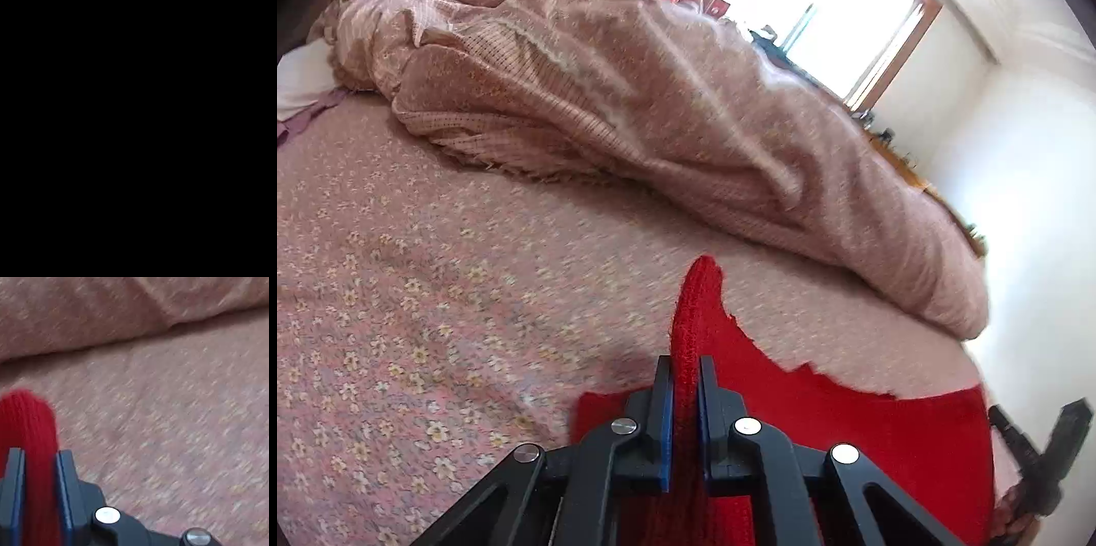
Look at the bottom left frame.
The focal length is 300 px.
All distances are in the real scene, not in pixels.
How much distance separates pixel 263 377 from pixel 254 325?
4.44 inches

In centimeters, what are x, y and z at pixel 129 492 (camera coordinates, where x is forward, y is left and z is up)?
(21.5, 0.1, -5.9)

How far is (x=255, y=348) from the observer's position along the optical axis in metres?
0.328

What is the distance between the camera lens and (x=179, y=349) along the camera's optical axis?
349 mm

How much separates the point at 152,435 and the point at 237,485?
87mm

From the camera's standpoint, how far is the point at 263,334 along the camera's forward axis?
346 millimetres

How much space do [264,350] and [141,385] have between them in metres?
0.156

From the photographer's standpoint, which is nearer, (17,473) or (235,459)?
(17,473)

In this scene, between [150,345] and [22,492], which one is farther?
[150,345]

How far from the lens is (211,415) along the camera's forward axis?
26.2 cm

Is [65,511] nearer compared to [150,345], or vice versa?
[65,511]

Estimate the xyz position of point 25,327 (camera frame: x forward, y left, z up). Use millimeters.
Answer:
(326, 128, 101)

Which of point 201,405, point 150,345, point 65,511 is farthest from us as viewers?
point 150,345

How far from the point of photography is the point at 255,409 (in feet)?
0.847

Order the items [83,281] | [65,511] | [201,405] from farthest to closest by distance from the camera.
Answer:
[83,281] > [201,405] > [65,511]

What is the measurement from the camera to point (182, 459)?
232mm

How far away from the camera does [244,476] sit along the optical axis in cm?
21.0

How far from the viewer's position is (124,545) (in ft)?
0.235

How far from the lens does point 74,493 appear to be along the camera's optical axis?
0.089m

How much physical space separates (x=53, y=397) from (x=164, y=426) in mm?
133

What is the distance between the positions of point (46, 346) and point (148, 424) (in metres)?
0.178

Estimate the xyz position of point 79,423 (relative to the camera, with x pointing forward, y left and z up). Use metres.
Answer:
(0.280, 0.052, -0.011)

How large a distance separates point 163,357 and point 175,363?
0.065 ft
